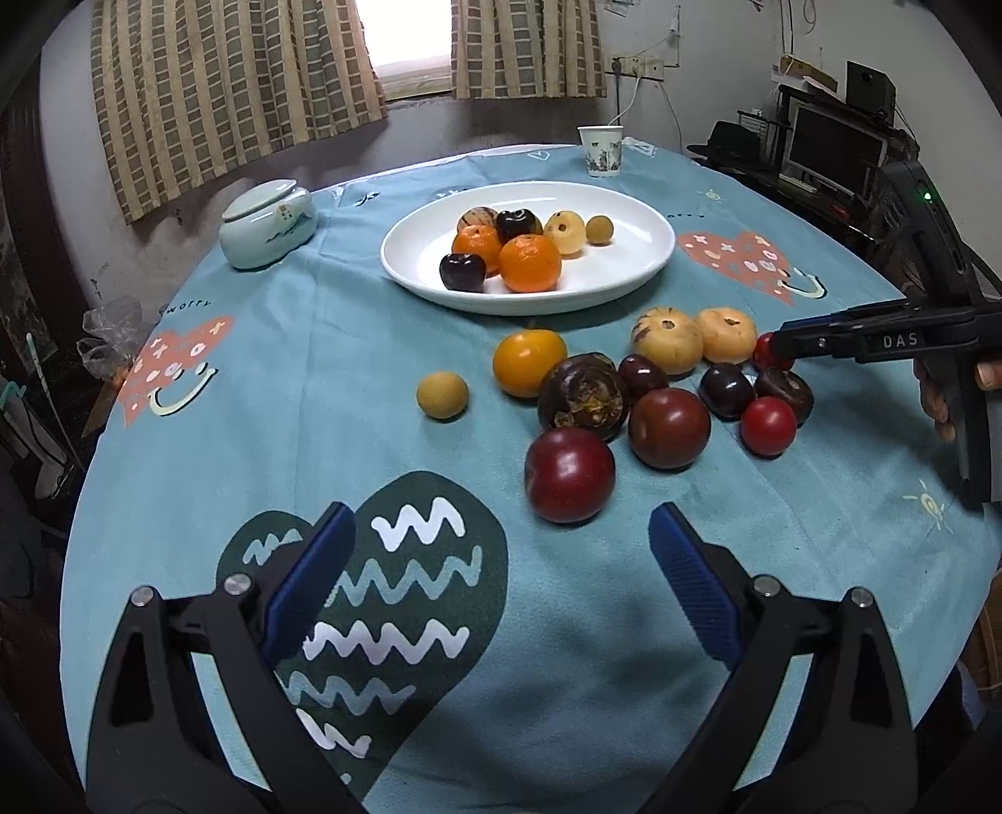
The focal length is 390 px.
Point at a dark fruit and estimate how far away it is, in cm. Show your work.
Location: (568, 468)
Endpoints: (569, 427), (569, 523)
Size in pixels = 523 - 427 = 96 px
Actual size ≈ 3.9 cm
Depth = focal length * actual size / size in pixels = 390 * 3.9 / 96 = 15.8 cm
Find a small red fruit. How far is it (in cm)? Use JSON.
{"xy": [770, 419], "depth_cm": 16.4}
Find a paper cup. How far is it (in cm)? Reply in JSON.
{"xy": [603, 142], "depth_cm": 47.3}
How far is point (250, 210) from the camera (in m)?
0.343
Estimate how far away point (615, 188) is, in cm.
45.9
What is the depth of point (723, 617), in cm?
6.1
